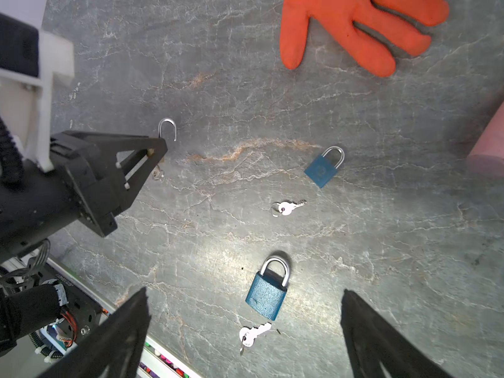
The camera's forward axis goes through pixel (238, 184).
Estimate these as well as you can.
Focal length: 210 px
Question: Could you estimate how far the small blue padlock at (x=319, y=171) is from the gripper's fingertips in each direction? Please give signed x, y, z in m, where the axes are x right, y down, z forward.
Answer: [0.080, -0.061, 0.127]

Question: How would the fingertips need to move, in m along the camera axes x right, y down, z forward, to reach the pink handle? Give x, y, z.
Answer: [0.183, -0.069, 0.058]

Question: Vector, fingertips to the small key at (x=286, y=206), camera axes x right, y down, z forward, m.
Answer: [0.049, -0.024, 0.147]

